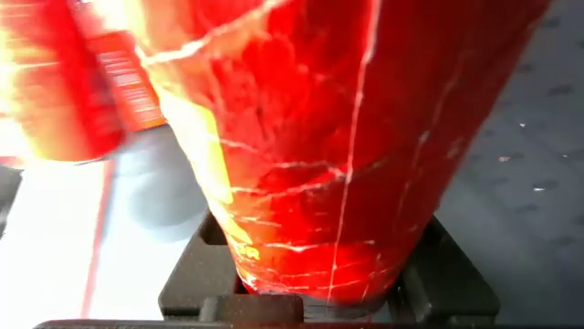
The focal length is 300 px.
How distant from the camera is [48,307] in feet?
0.68

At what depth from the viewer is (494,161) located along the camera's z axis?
0.22 m

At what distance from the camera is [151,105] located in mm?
302

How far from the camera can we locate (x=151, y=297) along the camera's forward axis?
203 millimetres

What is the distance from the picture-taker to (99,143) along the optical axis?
17.6 cm

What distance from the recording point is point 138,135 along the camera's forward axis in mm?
322

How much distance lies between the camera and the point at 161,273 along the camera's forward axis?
21.4cm

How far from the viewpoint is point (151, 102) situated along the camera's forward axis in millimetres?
300

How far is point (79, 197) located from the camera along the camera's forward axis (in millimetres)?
273
